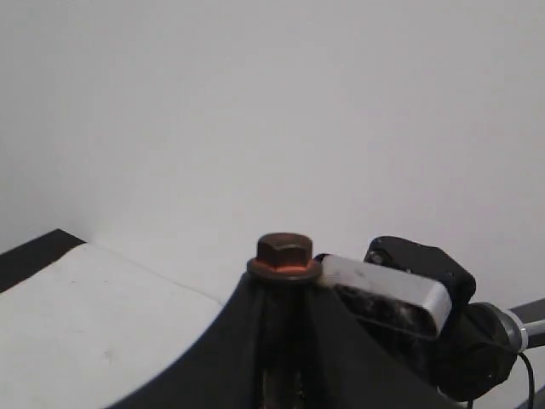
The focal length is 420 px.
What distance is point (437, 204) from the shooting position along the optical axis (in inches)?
23.25

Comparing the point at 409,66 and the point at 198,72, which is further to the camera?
the point at 198,72

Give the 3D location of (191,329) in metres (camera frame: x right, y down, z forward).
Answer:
(-0.140, 0.244, 0.719)

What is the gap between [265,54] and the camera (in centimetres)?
59.4

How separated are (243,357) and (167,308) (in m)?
0.72

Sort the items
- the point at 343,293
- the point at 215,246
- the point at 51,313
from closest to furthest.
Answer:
the point at 343,293 < the point at 51,313 < the point at 215,246

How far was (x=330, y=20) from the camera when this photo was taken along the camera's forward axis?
0.55 metres

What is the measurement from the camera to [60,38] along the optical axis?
678 millimetres

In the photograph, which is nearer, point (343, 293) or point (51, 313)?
point (343, 293)

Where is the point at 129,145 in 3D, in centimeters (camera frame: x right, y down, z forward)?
(-24.1, -6.8, 70.6)

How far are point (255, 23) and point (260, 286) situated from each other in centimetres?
54.0

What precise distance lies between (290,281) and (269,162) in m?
0.55

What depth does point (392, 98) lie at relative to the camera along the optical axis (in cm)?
56.2

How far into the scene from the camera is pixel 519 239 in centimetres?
57.6

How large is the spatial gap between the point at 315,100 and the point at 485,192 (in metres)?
0.26

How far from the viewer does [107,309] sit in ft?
2.23

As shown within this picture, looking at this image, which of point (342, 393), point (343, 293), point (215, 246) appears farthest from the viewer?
point (215, 246)

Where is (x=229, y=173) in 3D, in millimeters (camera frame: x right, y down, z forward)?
(-70, -20, 674)

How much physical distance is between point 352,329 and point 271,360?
0.098ft

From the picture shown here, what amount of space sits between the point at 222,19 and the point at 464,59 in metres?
0.33

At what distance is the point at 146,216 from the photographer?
74.3 centimetres

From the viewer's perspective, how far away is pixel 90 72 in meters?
0.68

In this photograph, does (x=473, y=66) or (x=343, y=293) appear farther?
(x=473, y=66)
